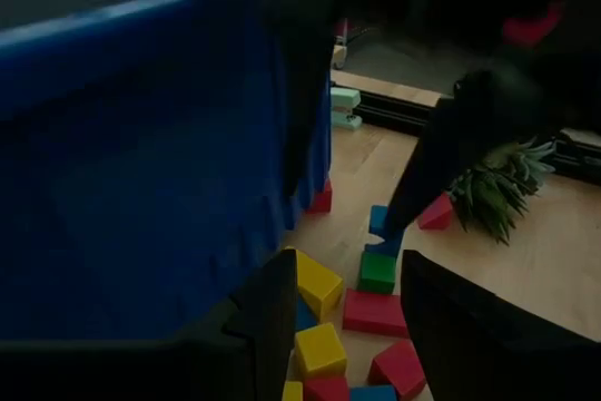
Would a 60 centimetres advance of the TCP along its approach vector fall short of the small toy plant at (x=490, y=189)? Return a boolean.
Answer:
False
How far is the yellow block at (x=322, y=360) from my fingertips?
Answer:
Approx. 16.0 centimetres
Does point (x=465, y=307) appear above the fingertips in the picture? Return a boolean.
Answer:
False
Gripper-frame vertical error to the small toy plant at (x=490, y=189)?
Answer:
5.9 centimetres down
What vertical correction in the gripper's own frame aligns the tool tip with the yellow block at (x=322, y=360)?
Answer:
12.8 centimetres down
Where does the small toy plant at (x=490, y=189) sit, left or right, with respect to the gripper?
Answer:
Right
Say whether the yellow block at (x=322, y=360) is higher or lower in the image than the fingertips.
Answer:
Lower
